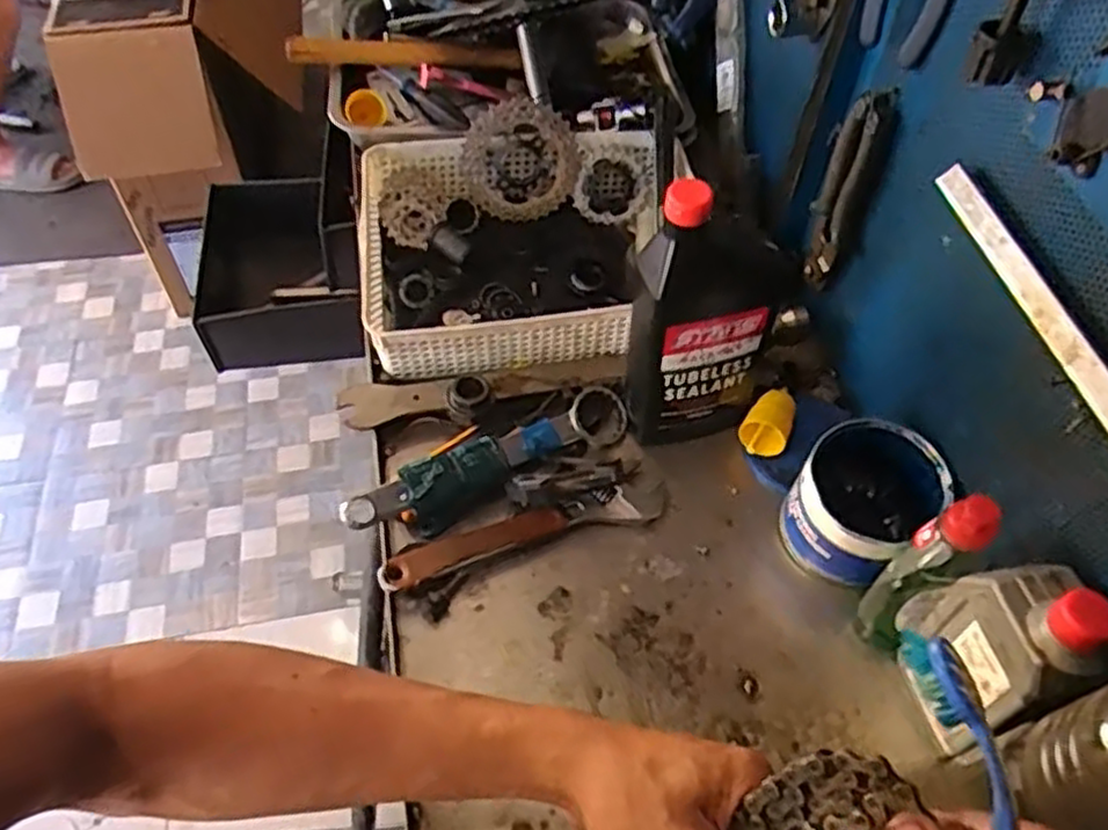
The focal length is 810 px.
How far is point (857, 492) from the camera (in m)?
0.58
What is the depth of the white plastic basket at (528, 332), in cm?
78.4
